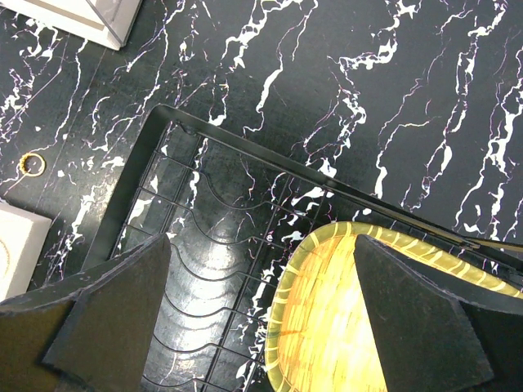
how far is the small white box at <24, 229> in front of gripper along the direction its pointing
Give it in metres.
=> 0.081 metres
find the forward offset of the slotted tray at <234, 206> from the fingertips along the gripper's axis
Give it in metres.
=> 0.119 metres
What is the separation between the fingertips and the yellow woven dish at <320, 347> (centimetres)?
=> 18.5 centimetres
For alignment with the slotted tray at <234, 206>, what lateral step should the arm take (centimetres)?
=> left: 2.7 centimetres
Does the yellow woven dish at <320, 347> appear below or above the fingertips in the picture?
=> below
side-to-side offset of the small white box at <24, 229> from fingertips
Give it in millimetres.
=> left: 211 millimetres
